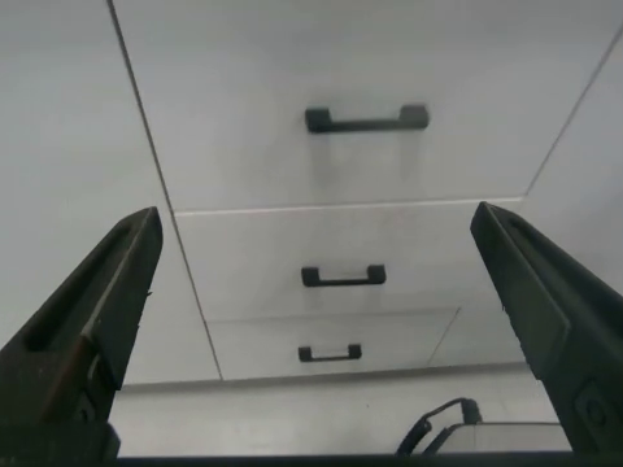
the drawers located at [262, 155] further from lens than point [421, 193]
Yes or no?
No.
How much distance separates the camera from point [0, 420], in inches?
About 2.5 inches.
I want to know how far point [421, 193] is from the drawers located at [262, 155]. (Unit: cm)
Estimated: 16.0 centimeters.
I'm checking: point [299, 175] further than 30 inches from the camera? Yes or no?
No.
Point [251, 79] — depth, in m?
Depth: 0.304 meters.
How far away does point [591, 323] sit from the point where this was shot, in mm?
89 millimeters.
